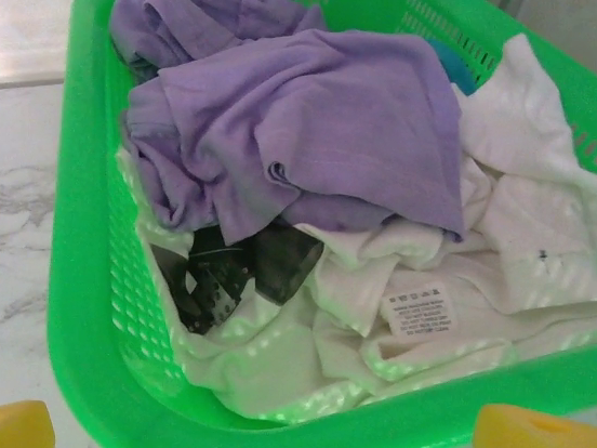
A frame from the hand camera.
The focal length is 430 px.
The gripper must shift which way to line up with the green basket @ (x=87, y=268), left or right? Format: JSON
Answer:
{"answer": "left"}
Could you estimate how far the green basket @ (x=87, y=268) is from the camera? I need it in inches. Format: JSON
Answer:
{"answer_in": 5.9}
